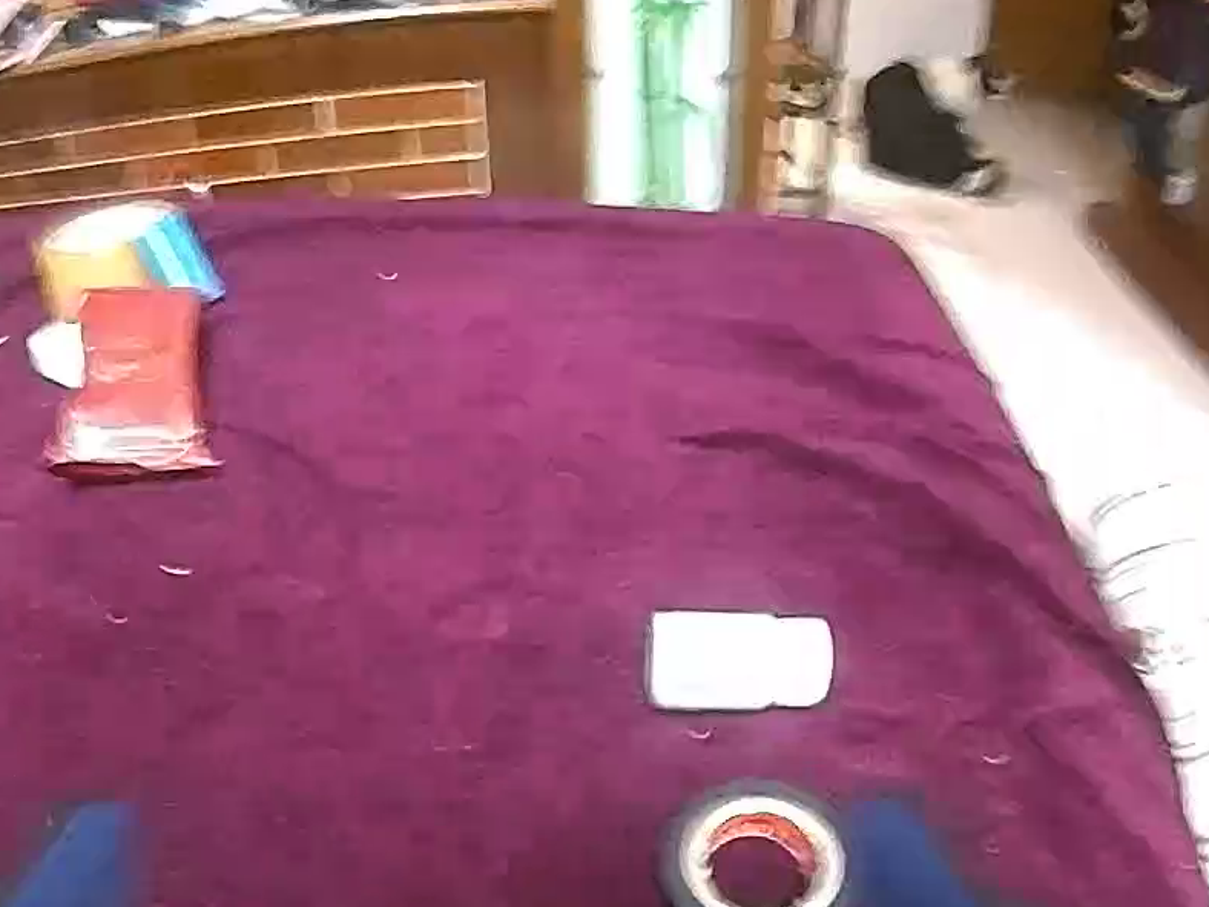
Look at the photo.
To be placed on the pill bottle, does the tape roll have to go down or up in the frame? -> Up.
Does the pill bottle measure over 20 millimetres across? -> Yes.
